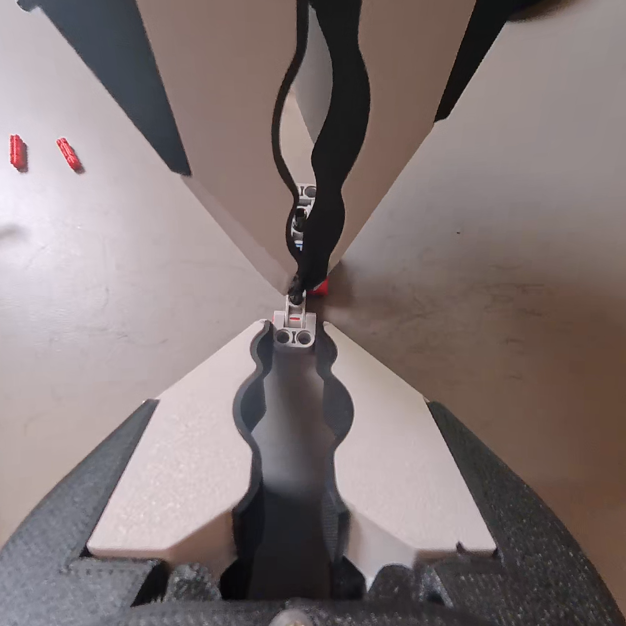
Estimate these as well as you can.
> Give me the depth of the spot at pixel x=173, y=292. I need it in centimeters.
about 16.0 centimeters
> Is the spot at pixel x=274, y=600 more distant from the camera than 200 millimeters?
no
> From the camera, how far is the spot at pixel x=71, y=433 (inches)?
about 5.3 inches
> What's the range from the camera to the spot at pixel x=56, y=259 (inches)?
about 6.4 inches
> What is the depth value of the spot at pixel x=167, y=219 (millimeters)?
about 174 millimeters
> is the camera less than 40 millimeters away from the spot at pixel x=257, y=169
no
